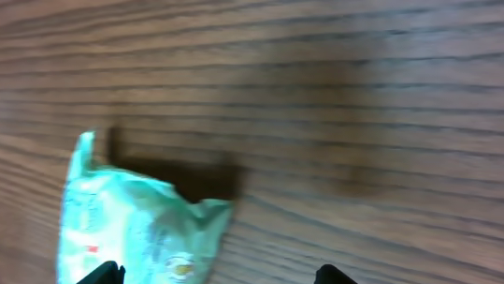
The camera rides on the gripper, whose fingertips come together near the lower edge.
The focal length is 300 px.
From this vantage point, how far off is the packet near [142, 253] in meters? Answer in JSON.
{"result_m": 0.118}
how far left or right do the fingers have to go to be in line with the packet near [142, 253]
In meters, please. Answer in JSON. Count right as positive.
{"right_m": -0.033}
